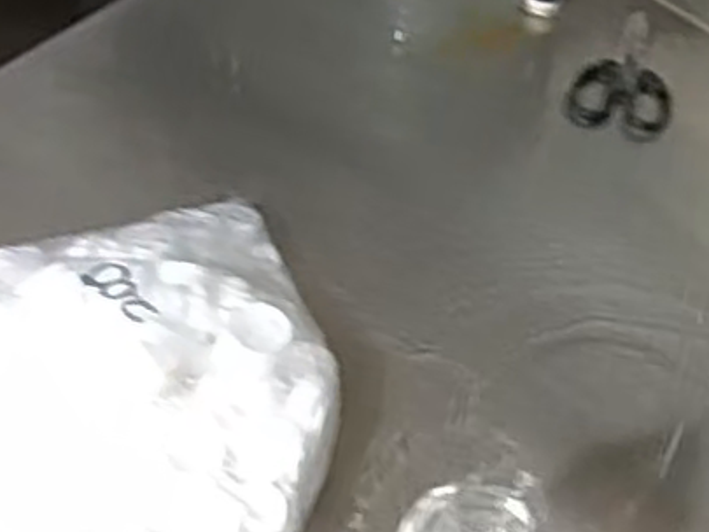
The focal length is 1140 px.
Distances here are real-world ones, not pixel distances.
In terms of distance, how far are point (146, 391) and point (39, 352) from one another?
0.175ft

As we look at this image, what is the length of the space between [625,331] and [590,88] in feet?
0.600

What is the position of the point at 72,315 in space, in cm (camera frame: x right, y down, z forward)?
(-13.1, 2.3, 52.4)

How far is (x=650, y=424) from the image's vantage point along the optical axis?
23.57 inches

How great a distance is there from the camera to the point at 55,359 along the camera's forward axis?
51.5 cm

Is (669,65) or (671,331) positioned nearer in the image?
(671,331)

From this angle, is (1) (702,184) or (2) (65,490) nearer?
(2) (65,490)

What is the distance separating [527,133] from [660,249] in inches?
5.91

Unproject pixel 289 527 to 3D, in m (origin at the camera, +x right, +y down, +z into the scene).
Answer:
(-0.029, 0.118, 0.514)

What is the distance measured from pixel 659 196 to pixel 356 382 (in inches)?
10.61

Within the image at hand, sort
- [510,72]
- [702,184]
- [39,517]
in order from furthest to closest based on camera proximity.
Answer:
[510,72]
[702,184]
[39,517]

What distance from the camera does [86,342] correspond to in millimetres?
516

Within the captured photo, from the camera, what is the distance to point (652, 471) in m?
0.583

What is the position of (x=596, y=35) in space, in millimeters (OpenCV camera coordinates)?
(167, -160, 796)

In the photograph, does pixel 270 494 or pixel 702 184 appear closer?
pixel 270 494

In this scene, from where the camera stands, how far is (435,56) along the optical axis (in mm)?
865

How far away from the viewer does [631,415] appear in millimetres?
599

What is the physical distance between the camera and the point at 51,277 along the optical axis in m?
0.546

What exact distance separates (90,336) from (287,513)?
0.121 meters

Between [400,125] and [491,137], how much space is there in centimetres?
8.0

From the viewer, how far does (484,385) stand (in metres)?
0.604

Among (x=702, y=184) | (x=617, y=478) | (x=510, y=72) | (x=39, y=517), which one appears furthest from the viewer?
(x=510, y=72)

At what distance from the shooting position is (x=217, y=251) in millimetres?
594
